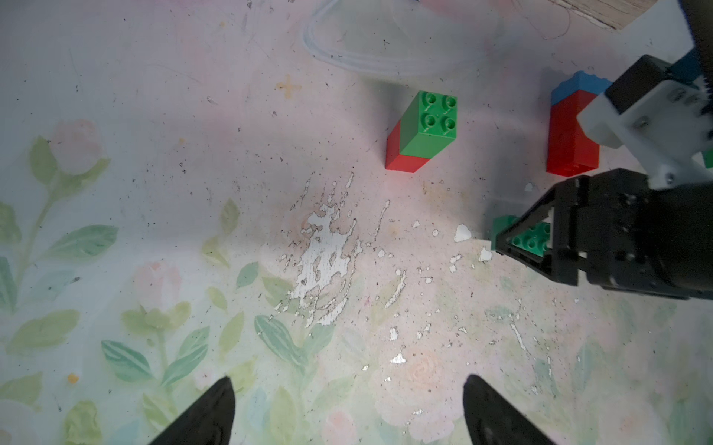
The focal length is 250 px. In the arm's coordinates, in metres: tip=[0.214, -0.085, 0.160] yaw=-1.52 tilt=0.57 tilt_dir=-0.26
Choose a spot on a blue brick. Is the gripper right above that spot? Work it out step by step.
Blue brick: at (585, 82)
Spot straight below the gripper: (318, 304)
Offset right in the image ≈ 0.284 m
Offset up in the image ≈ 0.221 m
Image right, in the arm's axes = (cos(yaw), sin(yaw)) = (cos(-1.52), sin(-1.52)) = (0.051, -0.999)
Image up, in the arm's axes = (-sin(yaw), cos(yaw)) = (0.999, 0.051)
Move = offset right * image right + offset up * image up = 0.284 * (0.051, -0.999) + 0.221 * (0.999, 0.051) = (0.235, -0.272) m
Goal = tip + move = (0.214, -0.085) + (0.235, -0.272) = (0.449, -0.357) m
Distance to move = sqrt(0.235^2 + (-0.272)^2) = 0.359 m
Lined up (within 0.02 m)? 0.359 >= 0.02, so no
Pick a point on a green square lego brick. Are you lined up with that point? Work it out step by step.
Green square lego brick: at (429, 119)
Spot straight below the gripper: (318, 304)
Offset right in the image ≈ 0.076 m
Offset up in the image ≈ 0.140 m
Image right, in the arm's axes = (cos(yaw), sin(yaw)) = (cos(-1.52), sin(-1.52)) = (0.051, -0.999)
Image up, in the arm's axes = (-sin(yaw), cos(yaw)) = (0.999, 0.051)
Move = offset right * image right + offset up * image up = 0.076 * (0.051, -0.999) + 0.140 * (0.999, 0.051) = (0.144, -0.069) m
Goal = tip + move = (0.214, -0.085) + (0.144, -0.069) = (0.358, -0.154) m
Distance to move = sqrt(0.144^2 + (-0.069)^2) = 0.160 m
Lined up (within 0.02 m)? 0.160 >= 0.02, so no
